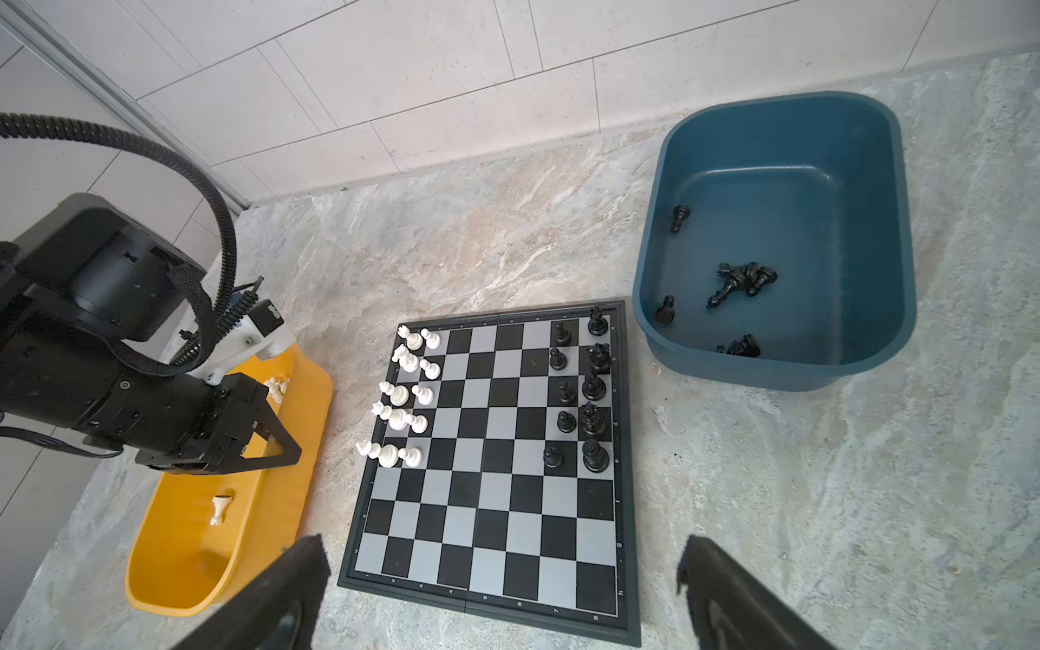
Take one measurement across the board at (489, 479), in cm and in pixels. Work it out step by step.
Actual span: about 25.0 cm
Opposite edges: (360, 486), (631, 473)
Span in the image = sqrt((631 - 360)^2 + (486 - 473)^2) = 271 px
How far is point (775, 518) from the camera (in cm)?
25.6
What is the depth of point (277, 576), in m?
0.079
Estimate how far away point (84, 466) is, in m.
0.574
